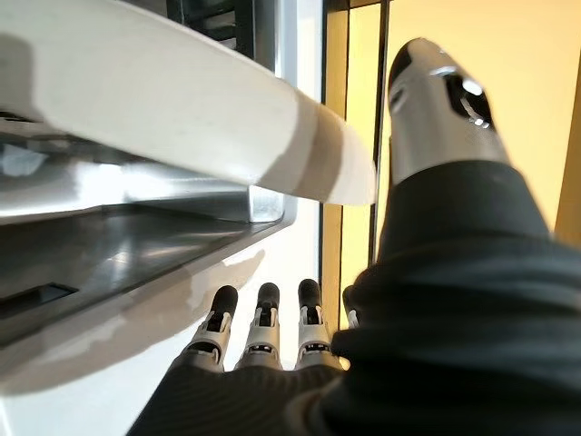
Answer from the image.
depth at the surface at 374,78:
31 cm
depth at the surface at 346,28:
30 cm
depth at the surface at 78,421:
10 cm
